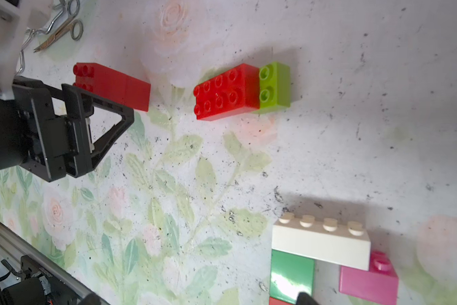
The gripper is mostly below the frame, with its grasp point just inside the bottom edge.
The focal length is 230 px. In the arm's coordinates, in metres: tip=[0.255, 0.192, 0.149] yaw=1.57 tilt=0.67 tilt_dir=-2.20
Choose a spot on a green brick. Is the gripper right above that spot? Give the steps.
Green brick: pixel (291, 267)
Going straight down, the gripper lands at: (269, 230)
Gap right in the picture ≈ 0.018 m
Gap up in the picture ≈ -0.025 m
Picture right, in the arm's axes = (cos(yaw), sin(yaw)) = (cos(1.57), sin(1.57)) = (0.001, 1.000)
Picture up, in the arm's axes = (-sin(yaw), cos(yaw)) = (-1.000, 0.001)
Move = gap right × picture right + gap up × picture up = 0.018 × (0.001, 1.000) + (-0.025) × (-1.000, 0.001) = (0.025, 0.018) m
Target = tip + move = (0.255, 0.192) + (0.025, 0.018) = (0.280, 0.210) m
Length of the move = √(0.025² + 0.018²) = 0.031 m
Lined up (within 0.02 m)? 0.031 ≥ 0.02, so no
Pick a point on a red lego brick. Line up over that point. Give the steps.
Red lego brick: pixel (226, 95)
Going straight down, the gripper lands at: (269, 230)
Gap right in the picture ≈ -0.039 m
Gap up in the picture ≈ 0.103 m
Picture right, in the arm's axes = (cos(yaw), sin(yaw)) = (cos(1.57), sin(1.57)) = (0.001, 1.000)
Picture up, in the arm's axes = (-sin(yaw), cos(yaw)) = (-1.000, 0.001)
Move = gap right × picture right + gap up × picture up = -0.039 × (0.001, 1.000) + 0.103 × (-1.000, 0.001) = (-0.103, -0.039) m
Target = tip + move = (0.255, 0.192) + (-0.103, -0.039) = (0.152, 0.153) m
Length of the move = √((-0.103)² + (-0.039)²) = 0.110 m
Lined up already (within 0.02 m)? 0.110 ≥ 0.02, so no
